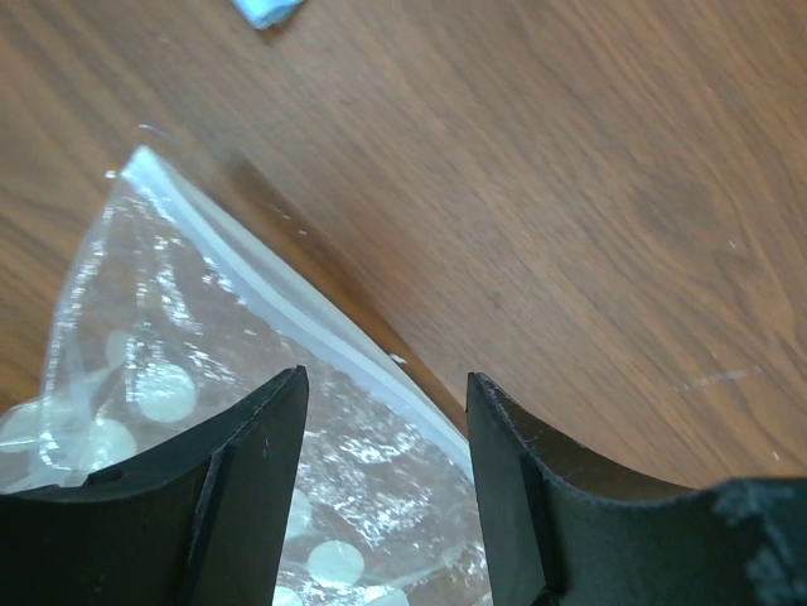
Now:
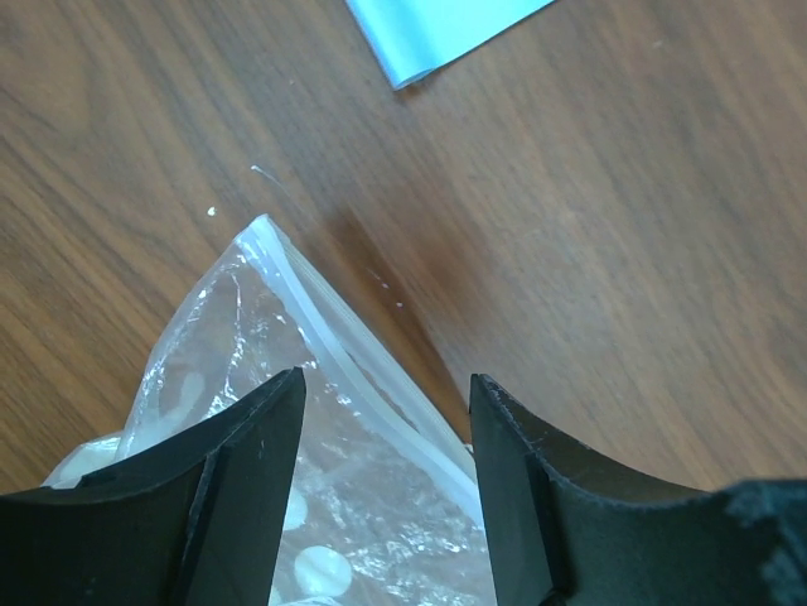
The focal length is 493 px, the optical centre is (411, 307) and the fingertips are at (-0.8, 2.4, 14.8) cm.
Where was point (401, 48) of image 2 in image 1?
out of view
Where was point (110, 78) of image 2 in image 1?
out of view
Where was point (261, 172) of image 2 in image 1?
[151, 129]
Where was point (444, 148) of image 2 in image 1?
[314, 79]
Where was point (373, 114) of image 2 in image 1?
[244, 58]
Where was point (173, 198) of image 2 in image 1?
[70, 168]
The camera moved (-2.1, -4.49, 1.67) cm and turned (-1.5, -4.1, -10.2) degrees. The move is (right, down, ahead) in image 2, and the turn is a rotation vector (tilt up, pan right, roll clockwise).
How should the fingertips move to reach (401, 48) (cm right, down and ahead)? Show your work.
In image 1: out of view, so can't triangulate
Depth ≈ 17.1 cm
Right of the camera = (x − centre x) × depth / focal length = (401 − 411) × 17.1 / 493 = -0.3 cm
Down from the camera = (y − centre y) × depth / focal length = (48 − 307) × 17.1 / 493 = -9.0 cm
Offset = (right, down, depth) − fingertips = (-0.3, -9.0, 17.1) − (-0.8, 2.4, 14.8) = (0.5, -11.4, 2.3) cm
Is that point where the fingertips would close? no
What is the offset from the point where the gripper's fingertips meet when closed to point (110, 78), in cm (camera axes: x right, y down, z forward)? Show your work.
In image 1: out of view, so can't triangulate
Depth ≈ 19.2 cm
Right of the camera ≈ -11.9 cm
Down from the camera ≈ -9.0 cm
Offset = (right, down, depth) − fingertips = (-11.9, -9.0, 19.2) − (-0.8, 2.4, 14.8) = (-11.1, -11.4, 4.4) cm
Is that point where the fingertips would close? no
